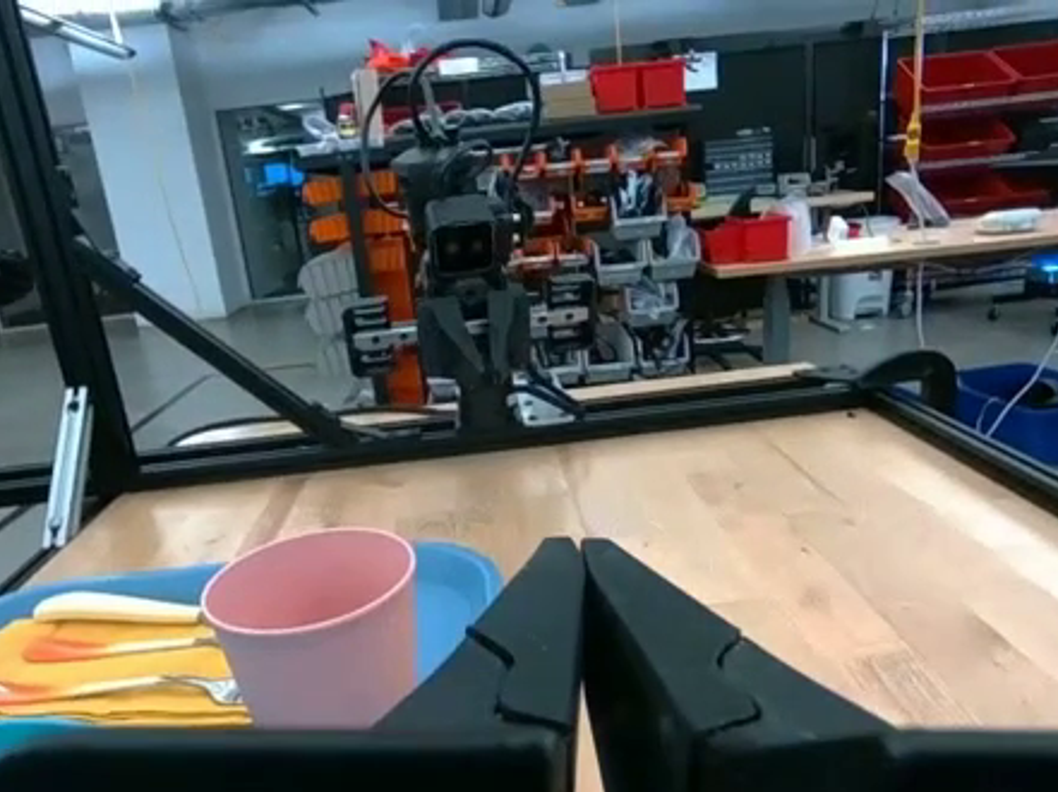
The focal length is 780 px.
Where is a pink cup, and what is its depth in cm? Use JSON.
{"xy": [310, 601], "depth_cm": 31.8}
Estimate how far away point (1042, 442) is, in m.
2.135
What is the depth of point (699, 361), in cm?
269.9
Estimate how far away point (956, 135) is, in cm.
353.5
